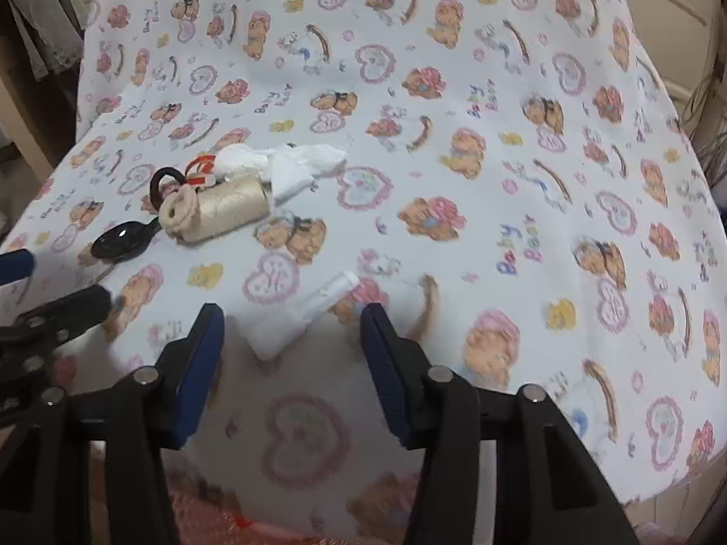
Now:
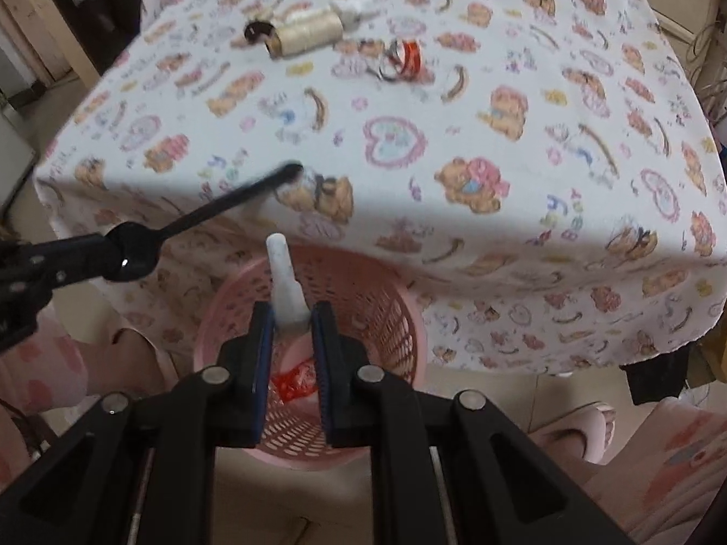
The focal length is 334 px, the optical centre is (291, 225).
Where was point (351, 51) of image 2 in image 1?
[276, 246]
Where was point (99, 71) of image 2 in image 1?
[52, 164]
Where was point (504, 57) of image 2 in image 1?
[497, 242]
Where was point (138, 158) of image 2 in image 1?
hidden
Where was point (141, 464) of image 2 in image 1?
on the gripper
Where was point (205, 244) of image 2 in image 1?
hidden
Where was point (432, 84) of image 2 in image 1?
hidden
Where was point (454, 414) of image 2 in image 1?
on the gripper
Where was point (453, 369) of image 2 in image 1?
hidden
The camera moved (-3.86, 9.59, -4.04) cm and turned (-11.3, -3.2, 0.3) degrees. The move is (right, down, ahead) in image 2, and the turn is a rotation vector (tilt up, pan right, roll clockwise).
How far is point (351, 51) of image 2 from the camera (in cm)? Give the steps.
In image 1: (276, 246)
Lens distortion: too large to triangulate
Depth by eye ≈ 20.3 cm
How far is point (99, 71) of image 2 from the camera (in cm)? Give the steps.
In image 1: (52, 164)
Lens distortion: too large to triangulate
Depth by eye ≈ 53.7 cm
